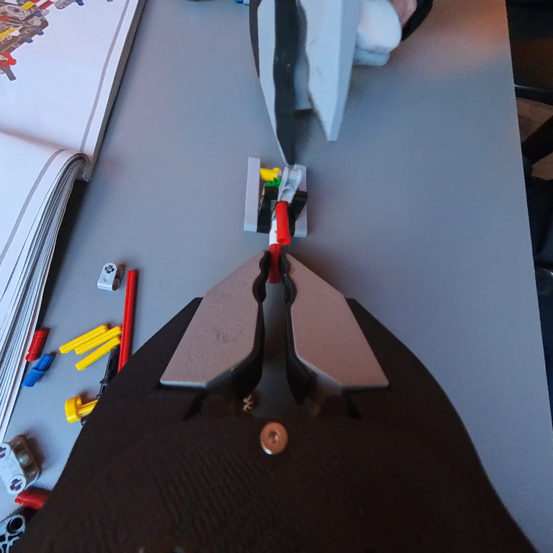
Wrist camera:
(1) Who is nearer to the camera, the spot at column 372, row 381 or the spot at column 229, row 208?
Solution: the spot at column 372, row 381
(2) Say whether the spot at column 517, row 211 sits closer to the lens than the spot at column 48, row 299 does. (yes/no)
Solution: no
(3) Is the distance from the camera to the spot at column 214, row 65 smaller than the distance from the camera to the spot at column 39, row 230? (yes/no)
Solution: no
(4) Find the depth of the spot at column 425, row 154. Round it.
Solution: 19 centimeters
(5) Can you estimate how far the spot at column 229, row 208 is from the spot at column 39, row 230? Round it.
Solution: 10 centimeters
